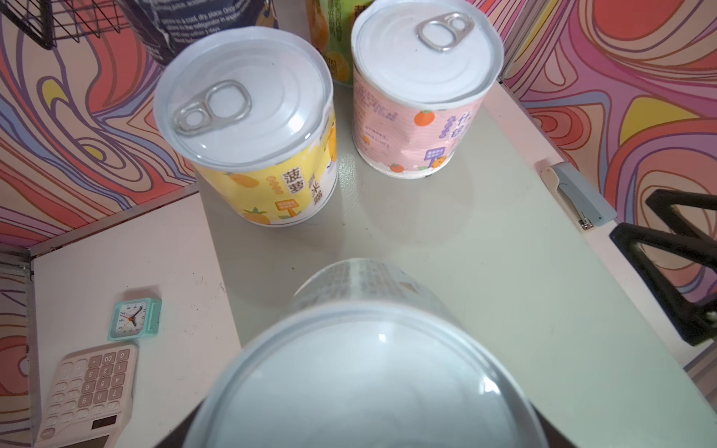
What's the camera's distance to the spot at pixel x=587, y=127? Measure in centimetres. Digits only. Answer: 59.3
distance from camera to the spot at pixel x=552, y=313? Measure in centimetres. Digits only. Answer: 14.4
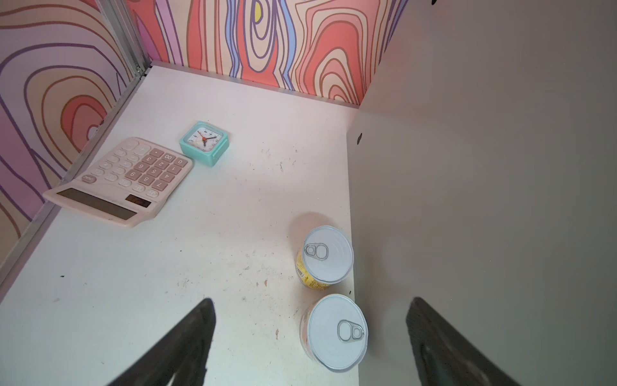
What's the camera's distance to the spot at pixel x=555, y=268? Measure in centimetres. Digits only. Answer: 10.8
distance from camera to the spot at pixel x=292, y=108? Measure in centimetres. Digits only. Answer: 51.2
